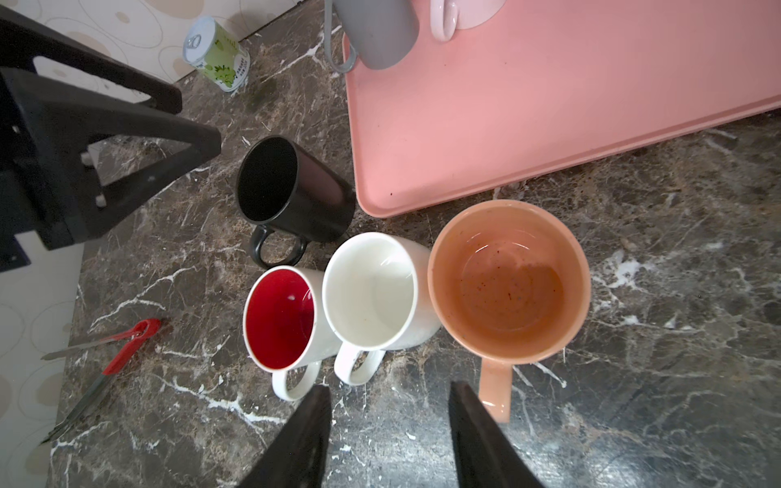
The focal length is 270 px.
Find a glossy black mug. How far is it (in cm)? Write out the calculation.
Position in the image: (294, 197)
Endpoints: (249, 254), (319, 161)
Size in the image = sqrt((319 - 249)**2 + (254 - 161)**2) = 116 px
Real size ~ 11.1 cm
Depth = focal length * real size / size in the image = 270 * 11.1 / 116 = 25.8 cm
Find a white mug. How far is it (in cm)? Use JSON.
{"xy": [359, 297], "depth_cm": 26.5}
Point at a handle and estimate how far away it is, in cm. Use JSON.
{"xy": [264, 231], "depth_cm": 26.6}
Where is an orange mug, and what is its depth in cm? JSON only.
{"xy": [508, 265], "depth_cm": 23.7}
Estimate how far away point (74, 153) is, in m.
0.107
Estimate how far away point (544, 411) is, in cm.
21.8
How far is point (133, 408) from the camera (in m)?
0.421
